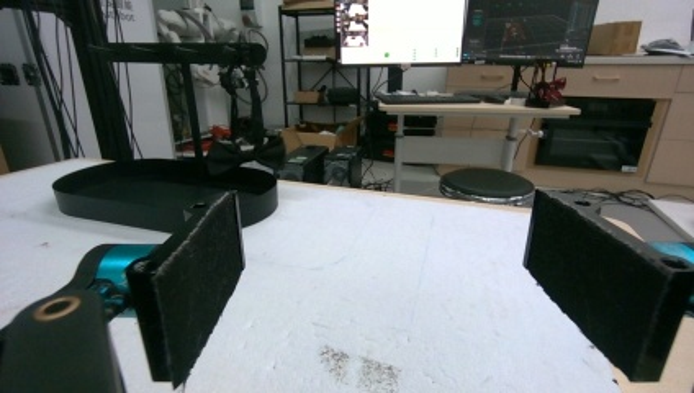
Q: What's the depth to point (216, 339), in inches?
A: around 9.2 in
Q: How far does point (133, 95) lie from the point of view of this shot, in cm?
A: around 226.6 cm
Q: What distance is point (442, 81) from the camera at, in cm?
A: around 301.1 cm
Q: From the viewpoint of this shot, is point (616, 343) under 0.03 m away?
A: no
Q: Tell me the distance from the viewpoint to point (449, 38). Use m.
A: around 1.728 m
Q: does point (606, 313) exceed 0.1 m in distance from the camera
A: no
